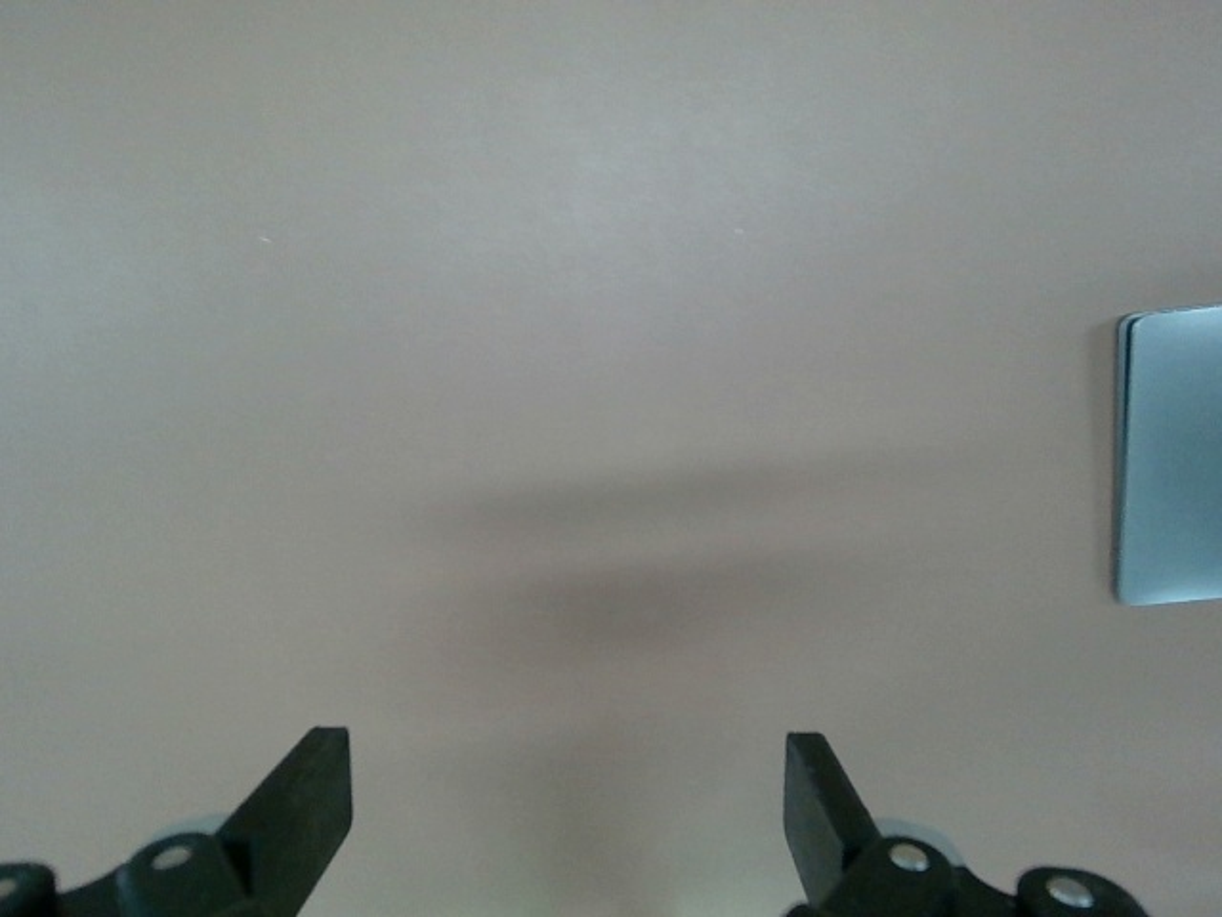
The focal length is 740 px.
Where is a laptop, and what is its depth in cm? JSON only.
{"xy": [1173, 455], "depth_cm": 51.1}
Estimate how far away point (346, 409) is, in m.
0.534
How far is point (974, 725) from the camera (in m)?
0.562
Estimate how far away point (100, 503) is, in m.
0.557
